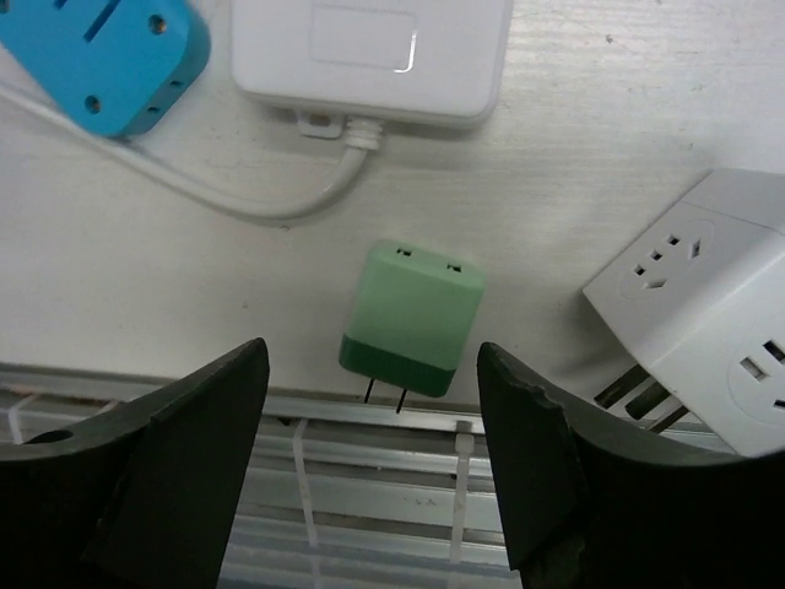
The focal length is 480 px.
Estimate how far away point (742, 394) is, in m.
0.118
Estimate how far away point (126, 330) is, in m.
0.207
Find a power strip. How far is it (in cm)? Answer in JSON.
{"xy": [369, 50], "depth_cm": 13.1}
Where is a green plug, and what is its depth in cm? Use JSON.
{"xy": [411, 317], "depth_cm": 15.9}
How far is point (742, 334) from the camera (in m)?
0.114
